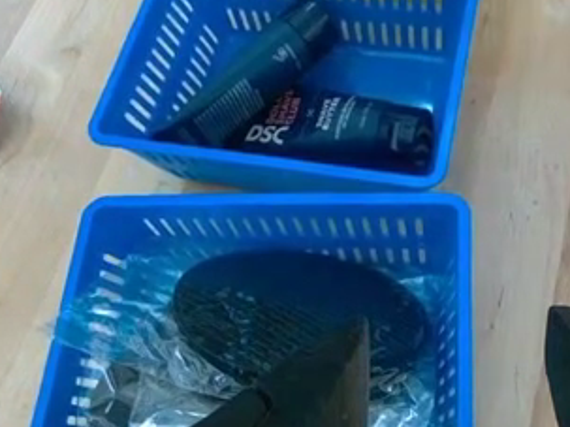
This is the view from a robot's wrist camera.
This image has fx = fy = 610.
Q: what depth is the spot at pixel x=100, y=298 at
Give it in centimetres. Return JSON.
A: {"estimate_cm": 24.5}
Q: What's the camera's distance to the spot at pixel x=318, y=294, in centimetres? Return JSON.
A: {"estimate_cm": 22.6}
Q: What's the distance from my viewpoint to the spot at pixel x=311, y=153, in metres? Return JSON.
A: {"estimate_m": 0.276}
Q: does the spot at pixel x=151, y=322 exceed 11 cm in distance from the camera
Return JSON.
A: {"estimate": true}
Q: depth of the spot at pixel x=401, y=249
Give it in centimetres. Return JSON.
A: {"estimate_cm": 24.5}
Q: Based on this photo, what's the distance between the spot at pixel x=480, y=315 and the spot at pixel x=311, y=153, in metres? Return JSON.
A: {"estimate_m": 0.104}
